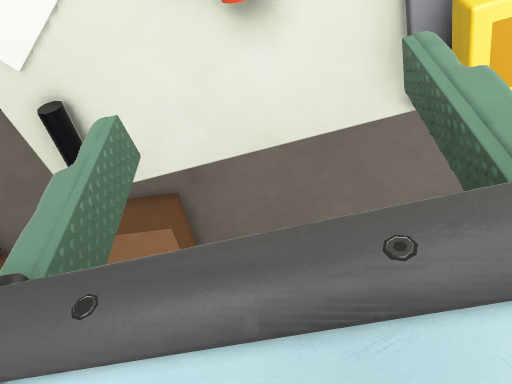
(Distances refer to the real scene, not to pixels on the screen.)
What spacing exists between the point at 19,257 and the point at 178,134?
178 mm

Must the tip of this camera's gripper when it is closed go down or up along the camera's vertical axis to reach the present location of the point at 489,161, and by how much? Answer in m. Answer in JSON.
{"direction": "down", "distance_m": 0.026}

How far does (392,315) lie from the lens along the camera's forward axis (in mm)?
52

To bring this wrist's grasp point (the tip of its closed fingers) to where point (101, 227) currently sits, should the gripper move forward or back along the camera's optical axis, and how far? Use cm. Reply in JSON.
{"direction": "back", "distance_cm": 2.6}

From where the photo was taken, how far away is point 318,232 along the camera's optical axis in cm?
6.6

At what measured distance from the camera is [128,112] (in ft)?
0.857

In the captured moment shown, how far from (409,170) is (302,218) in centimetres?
37.3

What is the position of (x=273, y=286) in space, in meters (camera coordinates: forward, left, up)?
(0.060, -0.003, -0.014)

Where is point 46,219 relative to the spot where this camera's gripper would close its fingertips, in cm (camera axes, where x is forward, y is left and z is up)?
(-3.8, 5.7, -4.0)

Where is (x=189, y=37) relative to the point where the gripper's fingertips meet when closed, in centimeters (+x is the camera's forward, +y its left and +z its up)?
(8.2, 3.8, 5.4)

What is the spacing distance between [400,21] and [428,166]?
3.695ft

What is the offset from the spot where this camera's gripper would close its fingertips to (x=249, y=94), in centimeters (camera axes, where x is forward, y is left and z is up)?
(10.5, 0.5, 2.8)

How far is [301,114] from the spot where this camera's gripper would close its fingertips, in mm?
120

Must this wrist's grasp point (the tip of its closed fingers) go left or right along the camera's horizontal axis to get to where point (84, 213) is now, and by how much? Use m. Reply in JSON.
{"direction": "left", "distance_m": 0.050}

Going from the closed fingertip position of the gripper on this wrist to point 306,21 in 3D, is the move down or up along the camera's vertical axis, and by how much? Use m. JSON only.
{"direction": "up", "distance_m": 0.061}

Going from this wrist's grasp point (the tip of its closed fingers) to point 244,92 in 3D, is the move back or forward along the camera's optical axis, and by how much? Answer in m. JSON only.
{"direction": "forward", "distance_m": 0.104}

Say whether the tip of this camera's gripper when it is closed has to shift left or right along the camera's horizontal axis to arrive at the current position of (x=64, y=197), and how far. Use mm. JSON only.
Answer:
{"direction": "left", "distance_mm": 55}

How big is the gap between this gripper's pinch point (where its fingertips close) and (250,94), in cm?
10.9

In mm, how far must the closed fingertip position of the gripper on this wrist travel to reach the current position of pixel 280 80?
106

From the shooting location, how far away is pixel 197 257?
69 millimetres
